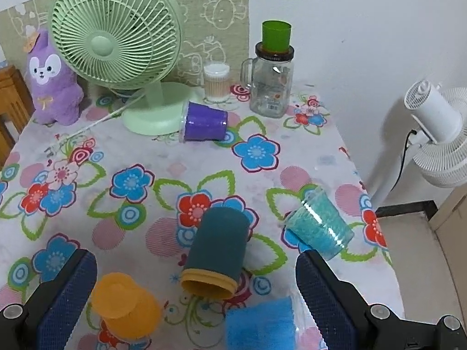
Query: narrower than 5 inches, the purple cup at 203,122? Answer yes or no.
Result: Yes.
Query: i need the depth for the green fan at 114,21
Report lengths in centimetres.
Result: It's roughly 32.6 centimetres from the lens.
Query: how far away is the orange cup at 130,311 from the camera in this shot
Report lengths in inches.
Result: 9.8 inches.
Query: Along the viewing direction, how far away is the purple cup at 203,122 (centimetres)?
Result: Close to 47.4 centimetres.
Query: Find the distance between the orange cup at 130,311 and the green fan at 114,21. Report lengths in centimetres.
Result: Around 35.1 centimetres, point to point.
